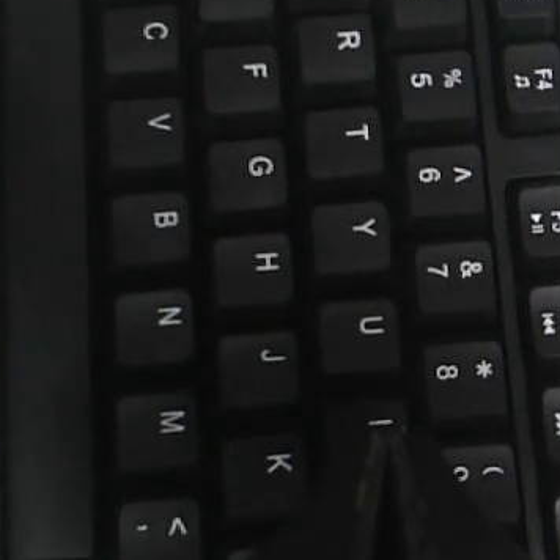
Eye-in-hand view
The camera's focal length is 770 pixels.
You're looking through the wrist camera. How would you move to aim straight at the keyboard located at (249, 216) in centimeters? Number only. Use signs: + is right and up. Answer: (-2.5, 3.9)
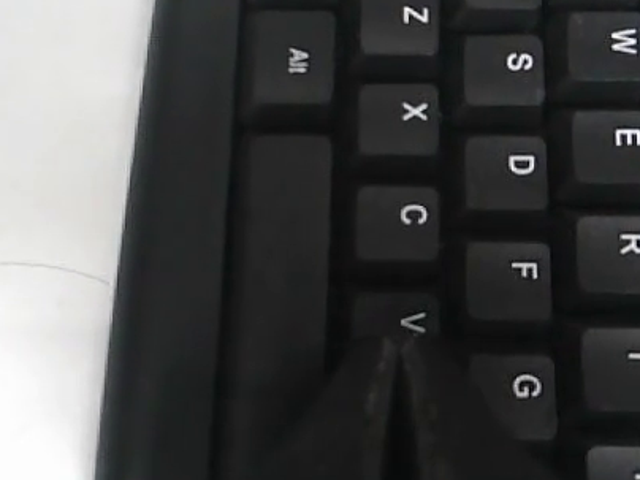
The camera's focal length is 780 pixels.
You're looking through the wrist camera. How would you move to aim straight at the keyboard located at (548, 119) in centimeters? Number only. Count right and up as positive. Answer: (2.8, 4.1)
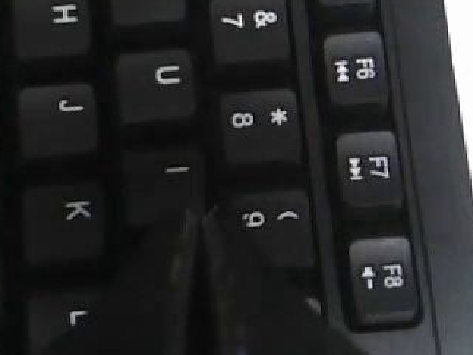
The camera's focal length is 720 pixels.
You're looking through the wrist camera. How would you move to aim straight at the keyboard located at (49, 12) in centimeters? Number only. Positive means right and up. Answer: (-2.7, 4.1)
